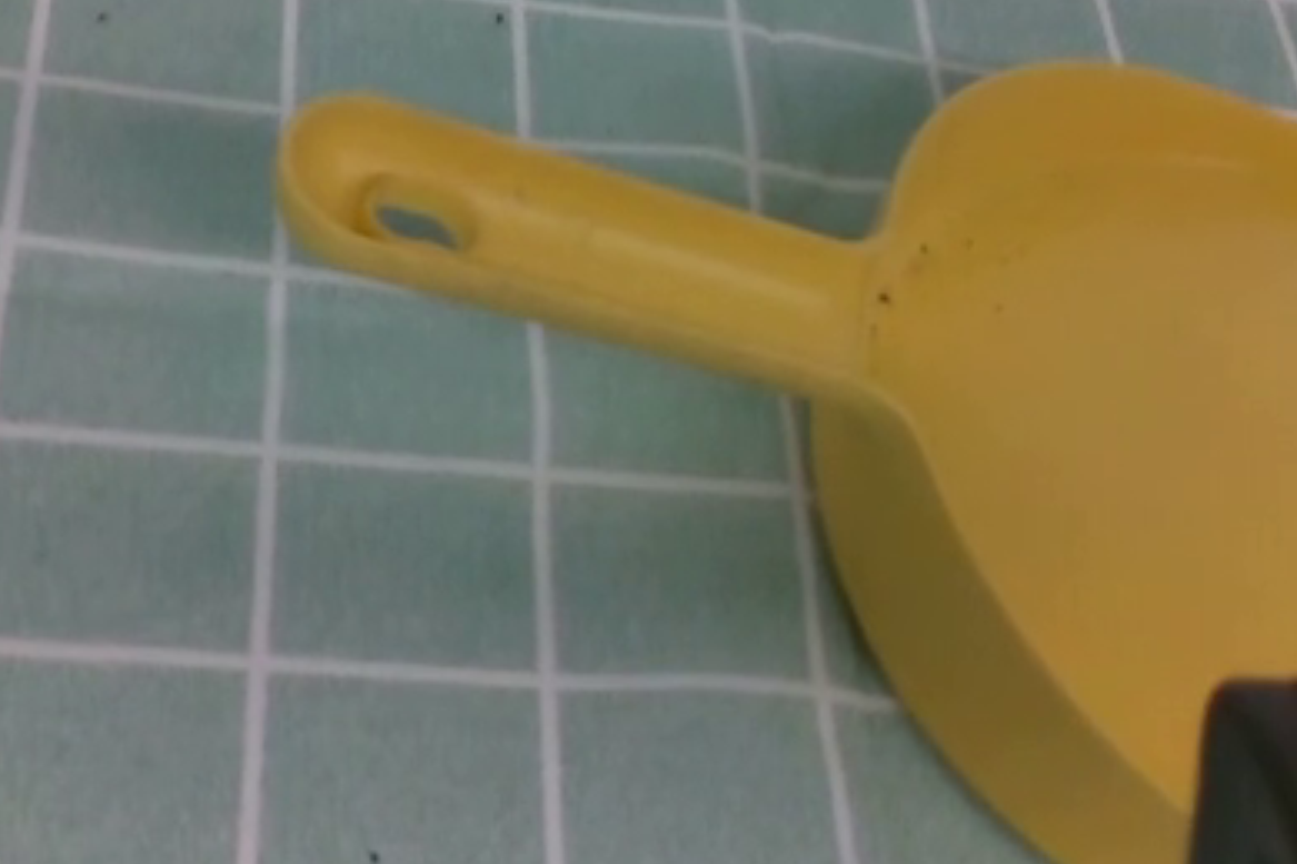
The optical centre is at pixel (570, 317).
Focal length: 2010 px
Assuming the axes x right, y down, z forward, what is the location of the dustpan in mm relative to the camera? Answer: 119, 27, 415
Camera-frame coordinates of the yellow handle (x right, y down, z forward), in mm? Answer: -23, -19, 328
